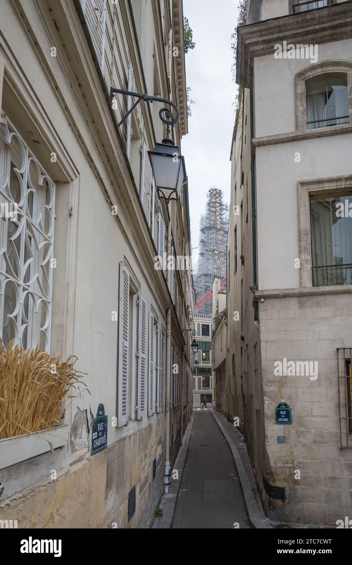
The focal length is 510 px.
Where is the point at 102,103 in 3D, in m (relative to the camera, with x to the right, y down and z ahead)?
(-0.61, -1.49, 4.27)

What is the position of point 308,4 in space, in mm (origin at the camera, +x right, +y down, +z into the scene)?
(3006, -6311, 11664)

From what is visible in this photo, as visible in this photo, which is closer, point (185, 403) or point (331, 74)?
point (331, 74)

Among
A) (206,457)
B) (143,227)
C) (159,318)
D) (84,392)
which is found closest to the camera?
(84,392)

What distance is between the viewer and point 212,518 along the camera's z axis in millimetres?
9617

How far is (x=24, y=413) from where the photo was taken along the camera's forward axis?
8.34 ft

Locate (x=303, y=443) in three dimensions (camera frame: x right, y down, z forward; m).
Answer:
(2.31, 2.91, 9.30)

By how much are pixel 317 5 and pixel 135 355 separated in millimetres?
9392

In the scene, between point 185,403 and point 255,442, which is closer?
point 255,442

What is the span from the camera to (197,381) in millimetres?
66562

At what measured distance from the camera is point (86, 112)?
411 cm

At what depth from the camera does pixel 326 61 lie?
1091cm

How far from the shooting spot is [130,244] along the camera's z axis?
21.3ft

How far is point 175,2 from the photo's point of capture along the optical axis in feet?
52.0

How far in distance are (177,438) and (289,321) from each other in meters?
7.98

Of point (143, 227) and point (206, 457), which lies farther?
point (206, 457)

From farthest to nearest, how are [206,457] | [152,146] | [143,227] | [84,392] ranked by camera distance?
[206,457]
[152,146]
[143,227]
[84,392]

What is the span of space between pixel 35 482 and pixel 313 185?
9.06 m

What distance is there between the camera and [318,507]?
895 cm

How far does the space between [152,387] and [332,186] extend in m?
5.36

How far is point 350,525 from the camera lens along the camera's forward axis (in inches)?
343

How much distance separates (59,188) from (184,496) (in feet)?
30.7

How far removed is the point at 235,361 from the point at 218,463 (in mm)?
8349
